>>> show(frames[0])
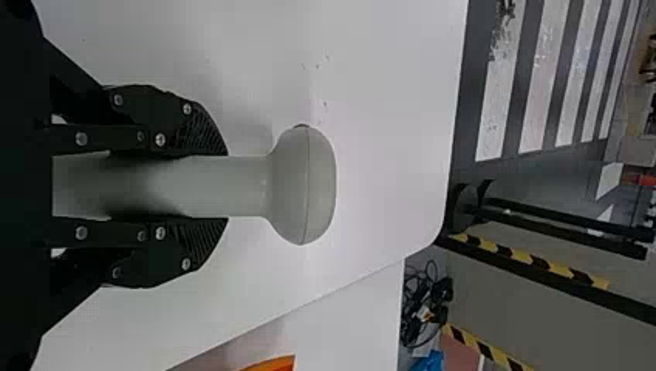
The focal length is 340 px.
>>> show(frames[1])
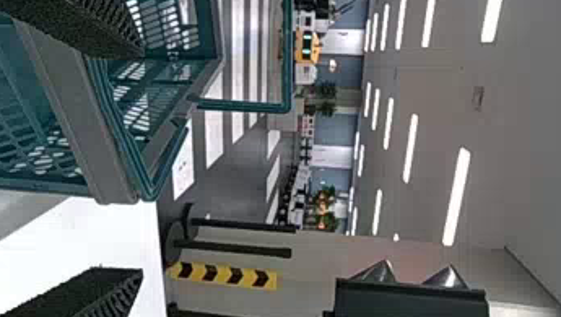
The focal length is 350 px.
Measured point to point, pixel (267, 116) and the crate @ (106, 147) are 6.32 metres apart.
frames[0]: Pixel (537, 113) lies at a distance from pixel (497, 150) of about 0.74 metres.
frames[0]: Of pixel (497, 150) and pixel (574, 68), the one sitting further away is pixel (574, 68).
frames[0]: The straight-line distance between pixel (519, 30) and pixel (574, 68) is 1.43 metres.
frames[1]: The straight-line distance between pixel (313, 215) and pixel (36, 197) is 10.36 metres.
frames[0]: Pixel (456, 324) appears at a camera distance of 2.16 metres.
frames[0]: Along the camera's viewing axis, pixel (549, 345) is 1.78 metres out.
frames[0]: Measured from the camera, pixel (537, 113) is 2.73 metres away.
